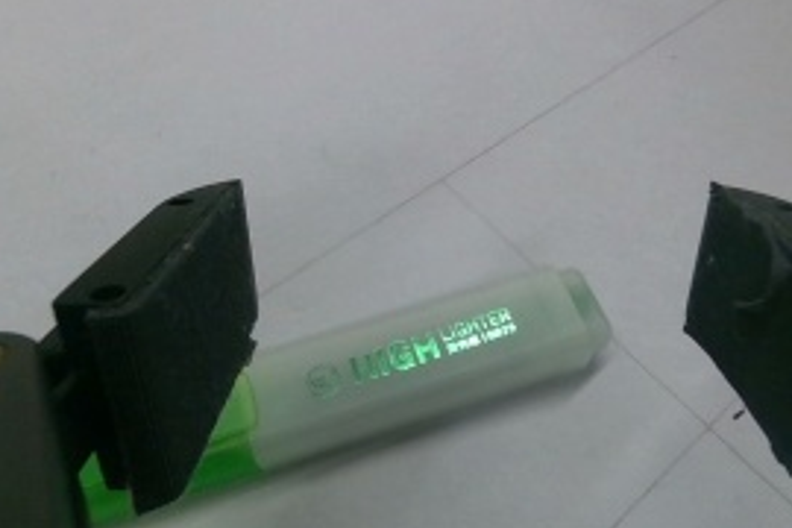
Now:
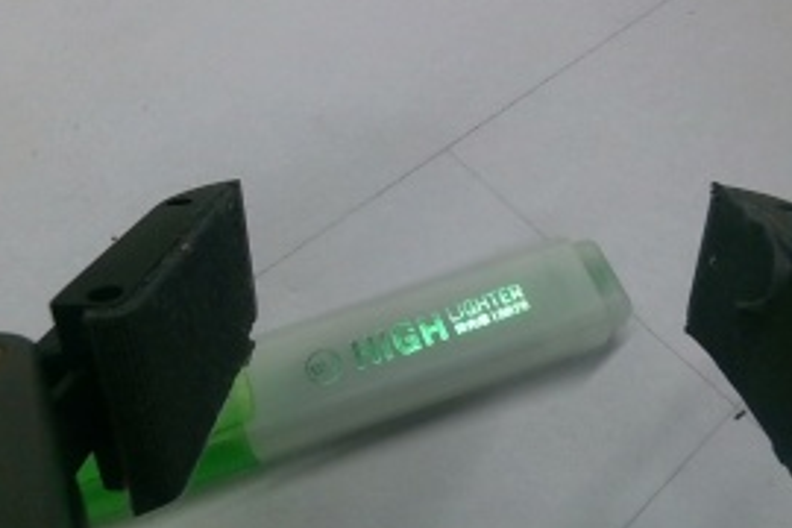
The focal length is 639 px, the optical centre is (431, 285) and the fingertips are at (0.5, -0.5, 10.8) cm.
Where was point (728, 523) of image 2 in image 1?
out of view
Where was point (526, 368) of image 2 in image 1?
[513, 386]
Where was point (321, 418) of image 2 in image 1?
[320, 428]
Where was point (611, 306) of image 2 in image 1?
[593, 330]
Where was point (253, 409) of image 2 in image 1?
[256, 418]
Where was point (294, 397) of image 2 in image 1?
[296, 409]
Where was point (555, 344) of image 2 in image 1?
[540, 364]
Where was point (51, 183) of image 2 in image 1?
[68, 203]
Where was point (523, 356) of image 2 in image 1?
[510, 375]
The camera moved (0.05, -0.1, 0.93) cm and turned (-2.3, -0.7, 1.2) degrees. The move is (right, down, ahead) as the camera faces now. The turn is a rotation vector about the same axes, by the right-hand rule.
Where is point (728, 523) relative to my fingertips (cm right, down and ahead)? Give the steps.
Same point in image 1: out of view, so can't triangulate
Depth by eye: about 12.3 cm
Right of the camera = (x - centre x) * depth / focal length = (728 - 431) * 12.3 / 639 = 5.7 cm
Down from the camera = (y - centre y) * depth / focal length = (523 - 285) * 12.3 / 639 = 4.6 cm
From the fingertips = (right, down, depth) - fingertips = (5.7, 4.6, 12.3) - (0.5, -0.5, 10.8) = (5.2, 5.1, 1.5) cm
Would closing now pinch that exact spot? no
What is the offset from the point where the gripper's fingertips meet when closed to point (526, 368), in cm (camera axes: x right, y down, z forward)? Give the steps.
Same point in image 1: (513, 386)
Lens distortion: small
With the camera's turn undone = (513, 386) rotated by (2.3, 0.7, -1.2) degrees = (522, 358)
Parallax in y = 358 - 368 = -10 px
Pixels from centre = 358 - 285 = 73 px
Depth = (focal length * move down - pixels from centre * move ahead) / parallax = (639 * (-0.1) - 73 * 0.93) / (-10) = (-63.9 - 67.89) / (-10) = -131.79 / (-10) = 13.2 cm
Right of the camera = (x - centre x) * depth / focal length = (526 - 431) * 13.2 / 639 = 2.0 cm
Down from the camera = (y - centre y) * depth / focal length = (368 - 285) * 13.2 / 639 = 1.7 cm
From the fingertips = (right, down, depth) - fingertips = (2.0, 1.7, 13.2) - (0.5, -0.5, 10.8) = (1.5, 2.2, 2.4) cm
Would closing now pinch that exact spot? no
